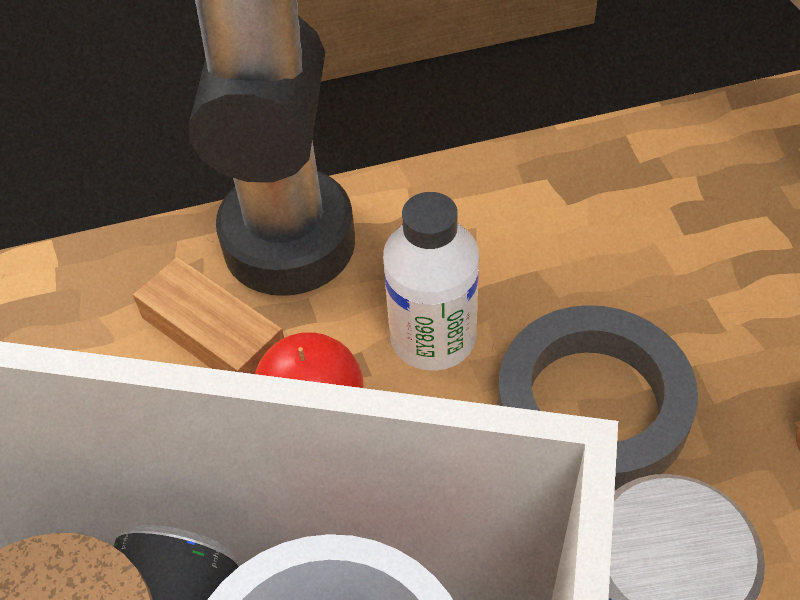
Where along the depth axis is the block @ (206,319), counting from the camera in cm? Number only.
62.5
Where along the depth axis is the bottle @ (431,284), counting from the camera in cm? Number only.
56.1
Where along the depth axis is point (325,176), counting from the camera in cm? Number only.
68.0
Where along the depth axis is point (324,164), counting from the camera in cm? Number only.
177.5
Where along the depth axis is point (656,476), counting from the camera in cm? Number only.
46.1
